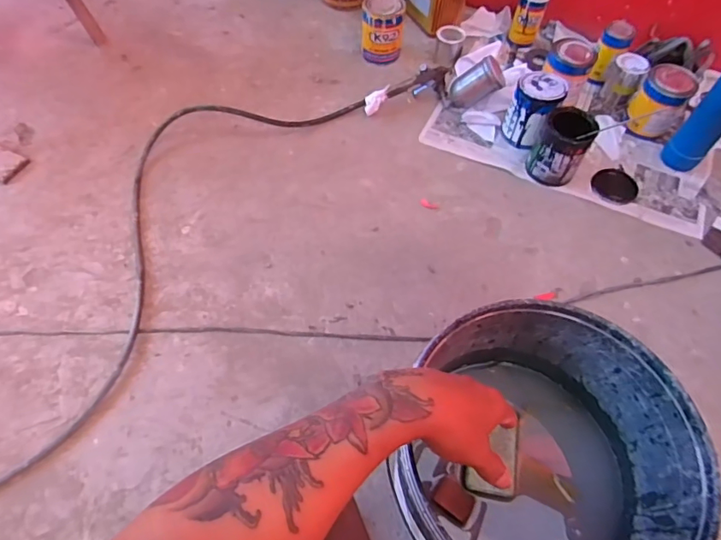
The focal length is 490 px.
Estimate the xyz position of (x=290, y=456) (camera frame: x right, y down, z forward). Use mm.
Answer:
(-45, 119, 312)

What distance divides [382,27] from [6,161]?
926 millimetres

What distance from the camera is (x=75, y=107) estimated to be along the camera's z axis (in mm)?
1194

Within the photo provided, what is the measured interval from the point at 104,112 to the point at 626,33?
1.246 metres

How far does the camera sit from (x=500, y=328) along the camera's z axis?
615mm

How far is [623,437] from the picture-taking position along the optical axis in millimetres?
623

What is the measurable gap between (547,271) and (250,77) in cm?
87.4

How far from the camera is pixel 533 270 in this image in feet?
3.233

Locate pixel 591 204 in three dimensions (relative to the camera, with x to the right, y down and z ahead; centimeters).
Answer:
(49.1, -13.9, 107.3)

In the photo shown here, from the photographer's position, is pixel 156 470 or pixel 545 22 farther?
pixel 545 22

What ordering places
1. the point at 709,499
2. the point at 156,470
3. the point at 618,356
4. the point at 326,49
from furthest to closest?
the point at 326,49, the point at 156,470, the point at 618,356, the point at 709,499

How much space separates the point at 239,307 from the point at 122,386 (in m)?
0.238

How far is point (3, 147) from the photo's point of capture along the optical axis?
42.81 inches

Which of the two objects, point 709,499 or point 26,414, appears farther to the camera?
point 26,414

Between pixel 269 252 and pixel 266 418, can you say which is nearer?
pixel 266 418

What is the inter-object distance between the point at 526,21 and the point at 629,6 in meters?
0.246

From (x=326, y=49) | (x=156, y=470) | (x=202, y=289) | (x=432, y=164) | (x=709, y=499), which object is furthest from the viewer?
(x=326, y=49)

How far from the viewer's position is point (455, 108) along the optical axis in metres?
1.204

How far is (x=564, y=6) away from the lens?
4.441ft

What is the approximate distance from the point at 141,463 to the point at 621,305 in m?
0.898

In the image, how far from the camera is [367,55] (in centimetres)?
129.0

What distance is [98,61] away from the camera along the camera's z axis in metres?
1.297

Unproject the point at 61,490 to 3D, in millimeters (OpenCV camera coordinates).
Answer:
(-461, 339, 734)
